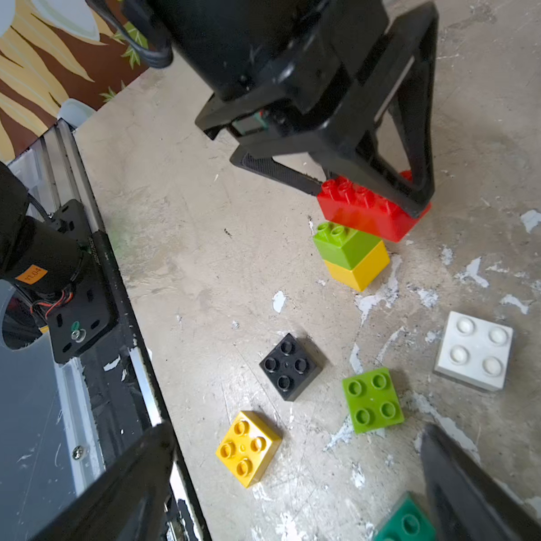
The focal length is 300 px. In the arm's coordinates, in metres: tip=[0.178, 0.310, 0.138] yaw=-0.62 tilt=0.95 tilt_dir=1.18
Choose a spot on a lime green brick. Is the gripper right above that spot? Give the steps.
Lime green brick: at (345, 245)
Where the gripper would land: (349, 436)
Error right in the picture ≈ 0.014 m
Error up in the picture ≈ 0.101 m
Picture right, in the arm's axes = (cos(yaw), sin(yaw)) = (cos(-0.62), sin(-0.62)) = (0.814, -0.581)
Picture up, in the arm's axes = (-sin(yaw), cos(yaw)) = (0.581, 0.814)
Move = error right × picture right + error up × picture up = 0.014 × (0.814, -0.581) + 0.101 × (0.581, 0.814) = (0.070, 0.074) m
New position = tip + move = (0.178, 0.310) + (0.070, 0.074) = (0.248, 0.384) m
Distance to move = √(0.070² + 0.074²) = 0.102 m
Lined up (within 0.02 m)? 0.102 ≥ 0.02, so no
